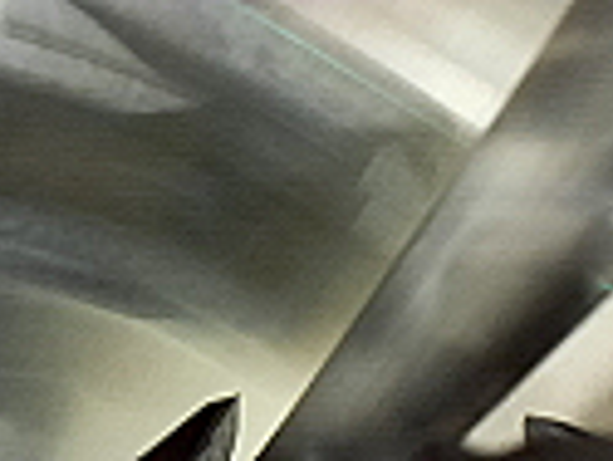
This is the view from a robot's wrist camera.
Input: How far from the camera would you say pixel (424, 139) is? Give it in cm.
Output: Approximately 16.2 centimeters.
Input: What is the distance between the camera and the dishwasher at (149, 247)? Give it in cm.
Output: The depth is 20.6 centimeters.
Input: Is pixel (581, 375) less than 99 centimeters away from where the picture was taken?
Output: Yes.
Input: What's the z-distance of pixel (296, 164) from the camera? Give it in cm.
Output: The camera is 17.5 centimeters from pixel (296, 164).
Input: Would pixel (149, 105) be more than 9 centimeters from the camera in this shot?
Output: Yes.
